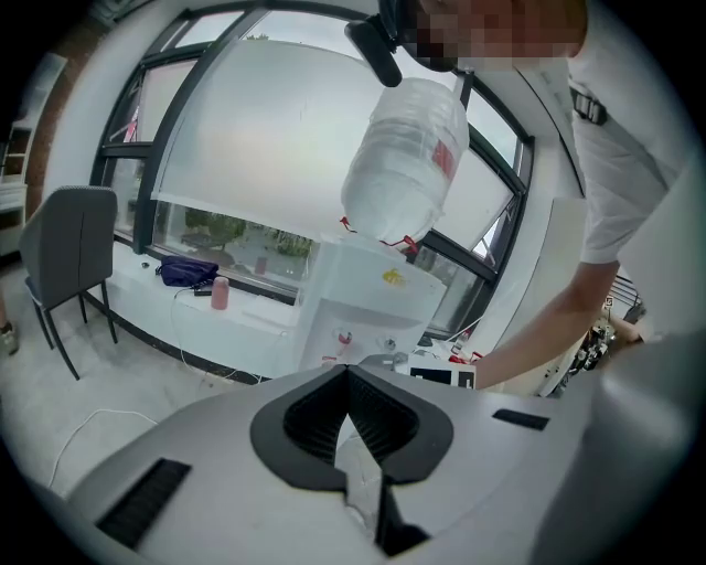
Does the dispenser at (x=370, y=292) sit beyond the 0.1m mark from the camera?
yep
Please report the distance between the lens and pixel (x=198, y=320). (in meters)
0.577
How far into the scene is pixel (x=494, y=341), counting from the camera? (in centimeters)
103.9
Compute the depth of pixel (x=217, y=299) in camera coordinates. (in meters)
0.618
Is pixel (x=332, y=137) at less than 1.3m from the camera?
yep
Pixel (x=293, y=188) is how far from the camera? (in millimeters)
792
